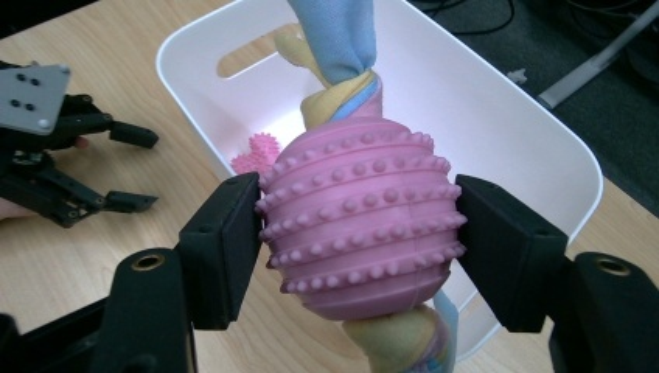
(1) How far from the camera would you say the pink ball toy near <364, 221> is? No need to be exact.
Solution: 8 centimetres
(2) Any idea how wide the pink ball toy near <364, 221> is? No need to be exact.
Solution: 5 centimetres
